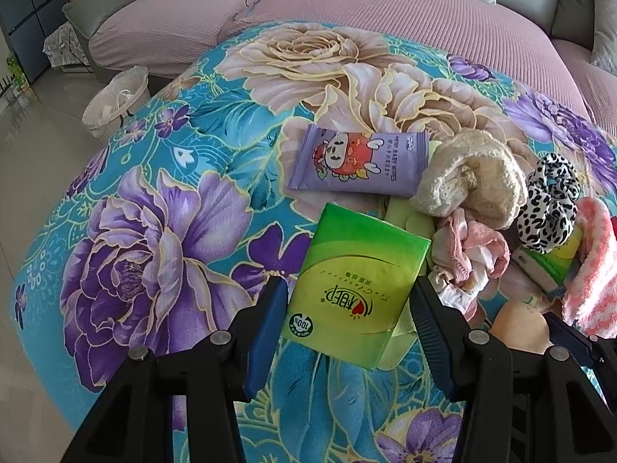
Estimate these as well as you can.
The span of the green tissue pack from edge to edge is 4.6 centimetres.
